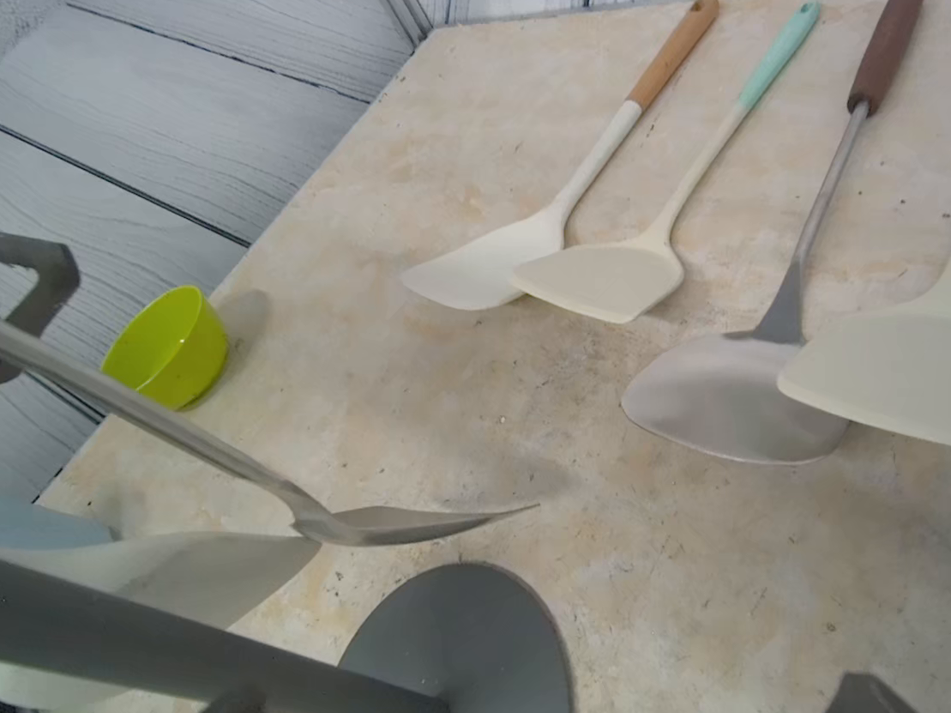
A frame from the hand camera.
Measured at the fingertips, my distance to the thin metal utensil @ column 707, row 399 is 0.187 meters.
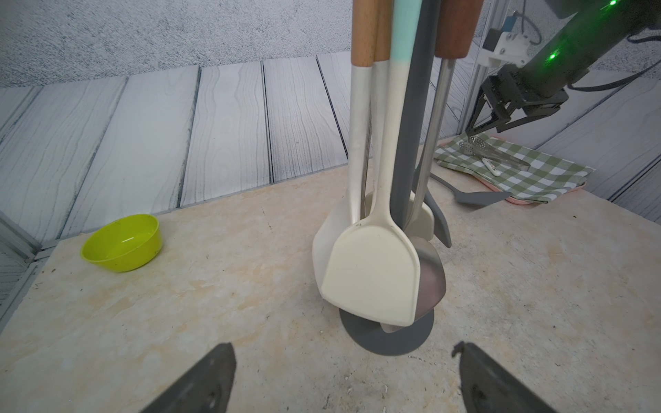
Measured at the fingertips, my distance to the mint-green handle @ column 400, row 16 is 0.163 meters.
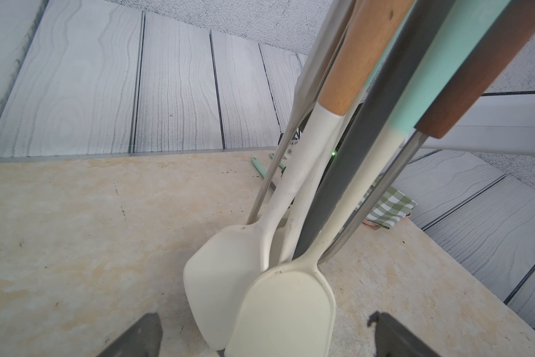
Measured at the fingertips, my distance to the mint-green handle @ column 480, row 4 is 0.140 meters.
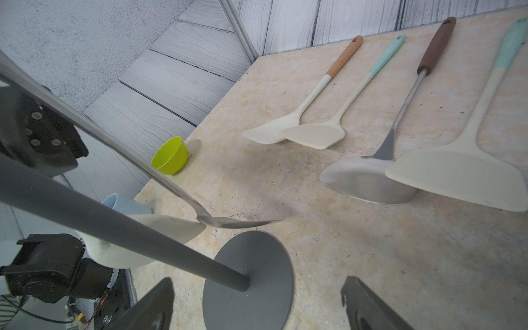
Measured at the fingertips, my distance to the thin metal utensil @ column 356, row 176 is 0.183 meters.
